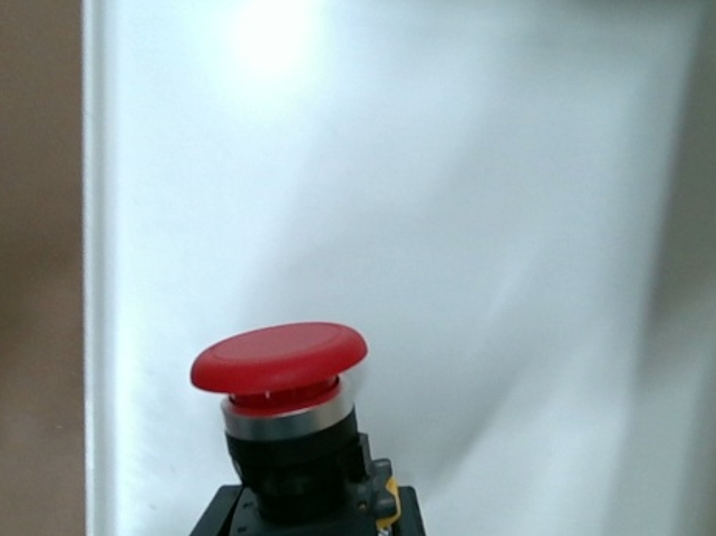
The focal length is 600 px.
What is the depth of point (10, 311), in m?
0.320
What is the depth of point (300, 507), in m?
0.131
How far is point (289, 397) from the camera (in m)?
0.133
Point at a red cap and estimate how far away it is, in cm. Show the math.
Pixel: (277, 369)
Endpoints: (193, 383), (365, 355)
Apparent size = sqrt((365 - 193)**2 + (383 - 355)**2) = 174 px
Real size ~ 4.0 cm
Depth = focal length * real size / apparent size = 600 * 4.0 / 174 = 13.8 cm
